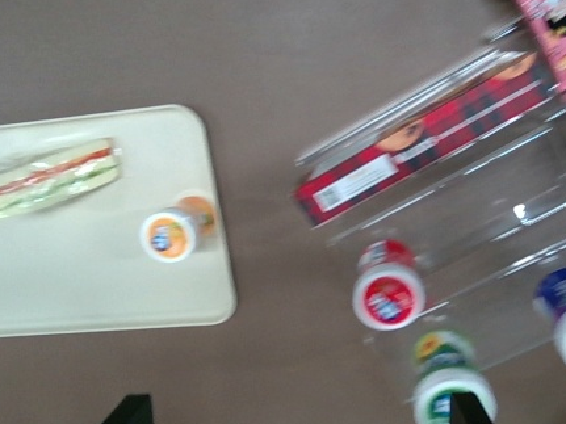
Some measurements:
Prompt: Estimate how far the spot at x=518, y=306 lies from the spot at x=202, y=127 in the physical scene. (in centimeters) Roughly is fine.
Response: That's roughly 41 centimeters.

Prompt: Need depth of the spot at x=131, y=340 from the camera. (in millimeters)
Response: Looks like 670 millimeters.

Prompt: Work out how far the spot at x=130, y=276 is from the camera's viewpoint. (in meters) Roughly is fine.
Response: Roughly 0.64 meters.

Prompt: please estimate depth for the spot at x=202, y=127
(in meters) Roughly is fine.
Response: The spot at x=202, y=127 sits about 0.58 meters away.

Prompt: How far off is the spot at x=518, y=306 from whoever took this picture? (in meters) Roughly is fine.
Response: Estimated at 0.55 meters.

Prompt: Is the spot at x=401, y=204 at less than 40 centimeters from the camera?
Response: no

